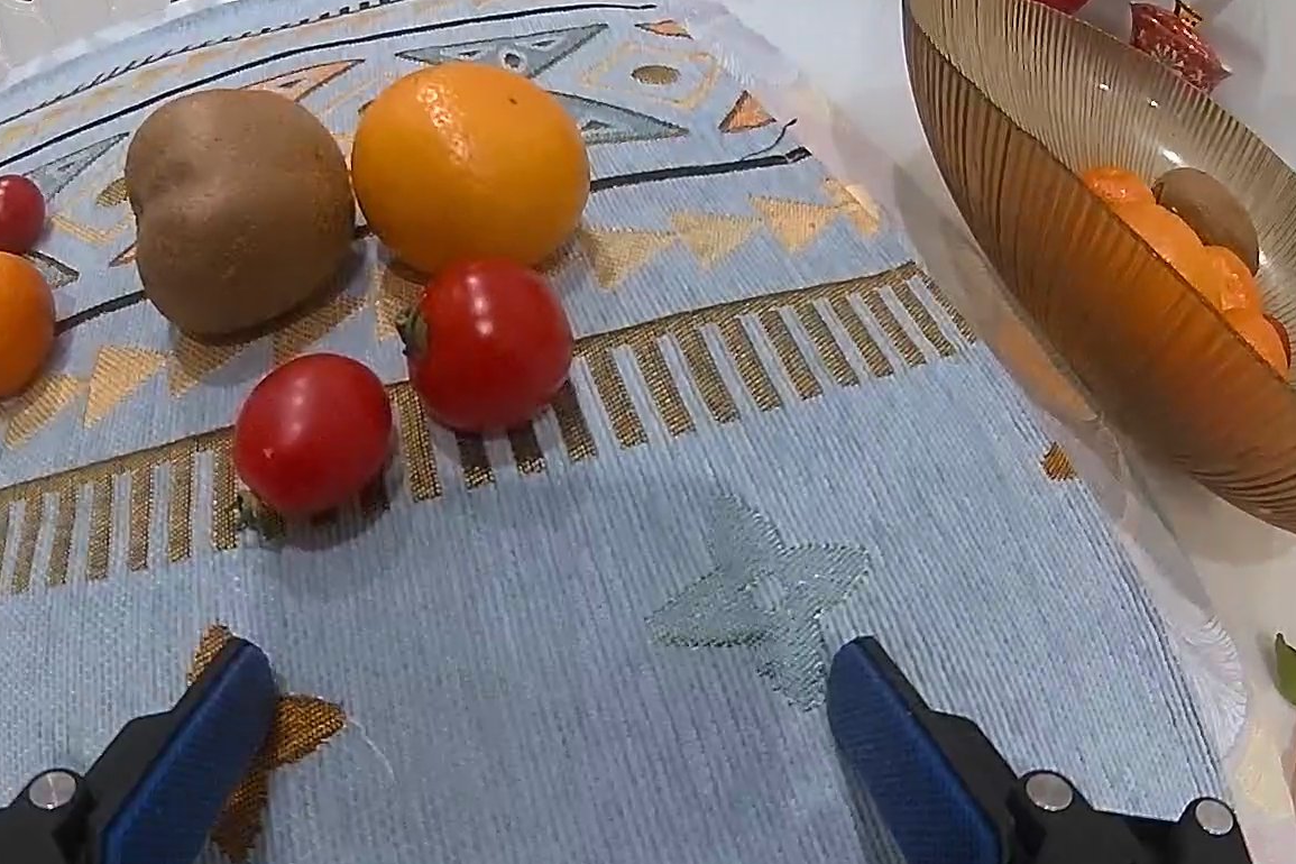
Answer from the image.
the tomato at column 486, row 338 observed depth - 12.1 cm
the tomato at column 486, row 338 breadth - 3.0 cm
